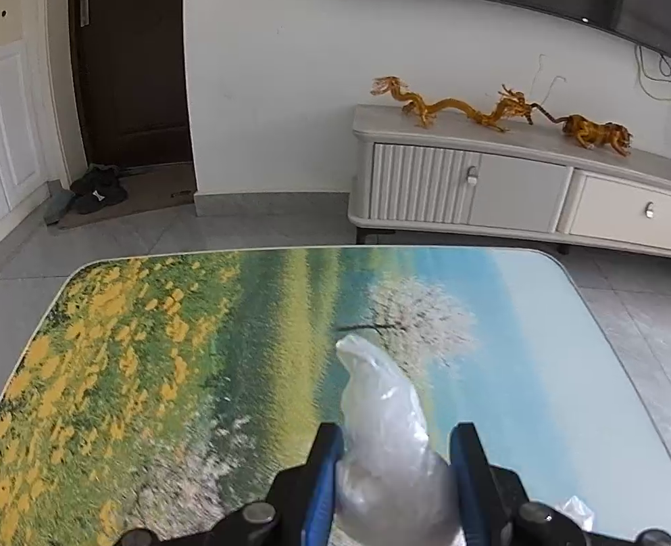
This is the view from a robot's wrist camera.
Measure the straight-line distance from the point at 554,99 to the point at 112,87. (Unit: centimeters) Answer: 204.9cm
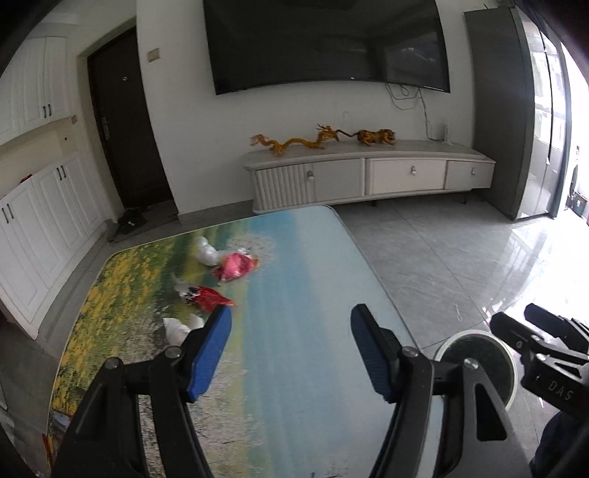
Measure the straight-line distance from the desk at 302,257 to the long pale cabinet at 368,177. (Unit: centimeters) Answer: 99.6cm
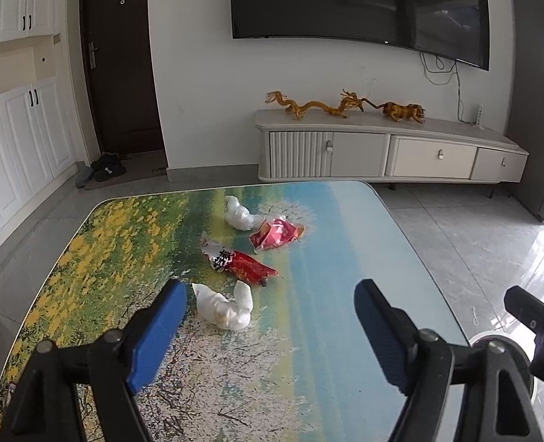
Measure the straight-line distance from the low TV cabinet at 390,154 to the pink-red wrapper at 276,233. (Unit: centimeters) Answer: 106.4cm
